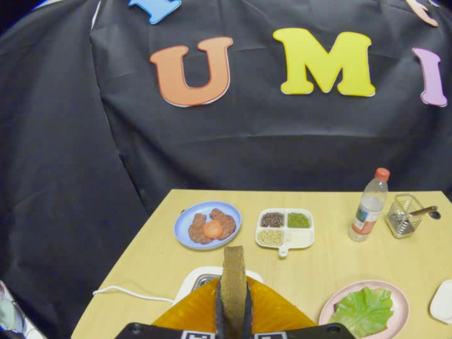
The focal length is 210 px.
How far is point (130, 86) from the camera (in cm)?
60.6
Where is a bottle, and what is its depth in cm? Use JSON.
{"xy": [370, 207], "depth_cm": 41.3}
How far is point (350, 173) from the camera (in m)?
0.766
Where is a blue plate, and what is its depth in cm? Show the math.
Pixel: (203, 207)
Endpoints: (174, 229), (241, 222)
Apparent size = √((241 - 174)² + (229 - 222)²) = 67 px
Real size ≈ 19.9 cm
Depth = focal length × real size / apparent size = 210 × 19.9 / 67 = 62.4 cm
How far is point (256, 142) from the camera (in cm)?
74.2
